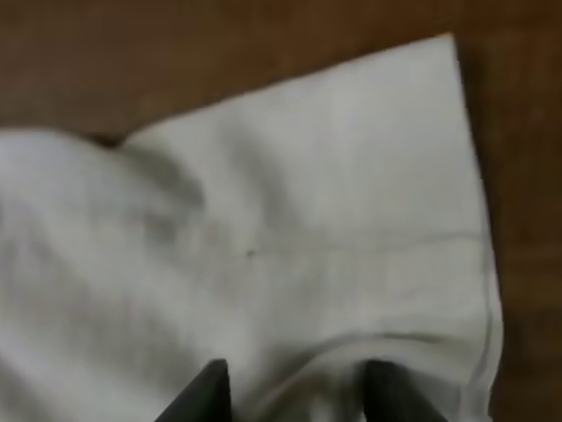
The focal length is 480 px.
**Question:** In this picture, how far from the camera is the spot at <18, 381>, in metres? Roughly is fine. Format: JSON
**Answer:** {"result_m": 0.13}

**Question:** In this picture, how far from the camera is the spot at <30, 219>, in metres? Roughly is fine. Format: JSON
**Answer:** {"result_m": 0.13}

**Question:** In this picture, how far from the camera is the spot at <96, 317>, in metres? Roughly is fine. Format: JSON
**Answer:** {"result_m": 0.12}

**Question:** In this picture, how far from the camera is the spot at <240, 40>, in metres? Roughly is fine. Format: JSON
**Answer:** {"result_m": 0.11}

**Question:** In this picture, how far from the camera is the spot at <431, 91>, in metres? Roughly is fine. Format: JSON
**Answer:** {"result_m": 0.10}

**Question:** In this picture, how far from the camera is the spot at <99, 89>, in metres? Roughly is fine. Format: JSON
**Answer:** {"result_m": 0.13}

